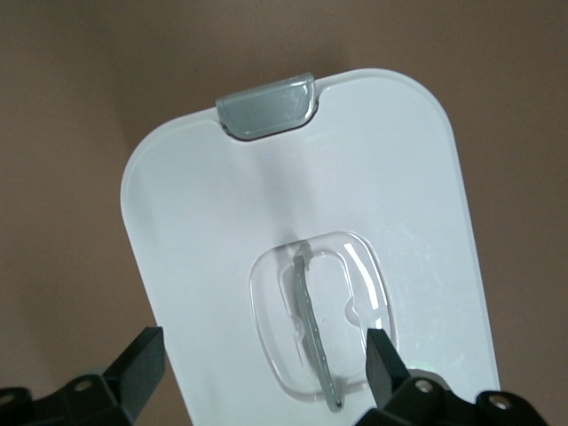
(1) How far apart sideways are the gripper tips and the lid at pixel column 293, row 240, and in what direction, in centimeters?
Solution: Best guess: 1.5 cm to the right.
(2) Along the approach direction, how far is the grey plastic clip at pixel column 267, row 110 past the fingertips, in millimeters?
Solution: Estimated 65 mm.
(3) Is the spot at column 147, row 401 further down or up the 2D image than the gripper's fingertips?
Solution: In the 2D image, the spot at column 147, row 401 appears further down.
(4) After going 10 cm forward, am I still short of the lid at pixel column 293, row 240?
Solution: no
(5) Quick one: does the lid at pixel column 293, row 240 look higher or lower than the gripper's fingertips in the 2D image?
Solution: In the 2D image, the lid at pixel column 293, row 240 appears higher than the gripper's fingertips.
